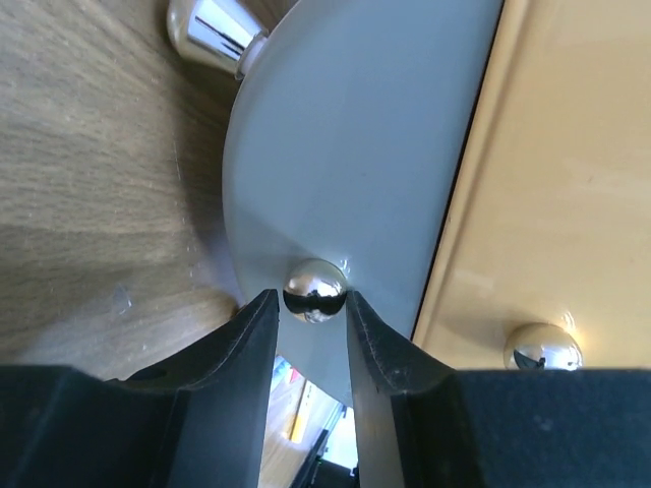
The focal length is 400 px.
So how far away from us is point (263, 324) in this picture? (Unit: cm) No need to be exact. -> around 12 cm
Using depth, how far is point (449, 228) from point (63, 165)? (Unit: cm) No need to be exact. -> around 10 cm
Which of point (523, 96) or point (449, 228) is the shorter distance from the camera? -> point (523, 96)
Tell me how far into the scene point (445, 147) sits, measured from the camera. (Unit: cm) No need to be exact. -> around 10 cm
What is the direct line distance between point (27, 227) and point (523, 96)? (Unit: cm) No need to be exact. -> around 12 cm
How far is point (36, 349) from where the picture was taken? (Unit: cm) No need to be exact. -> around 11 cm
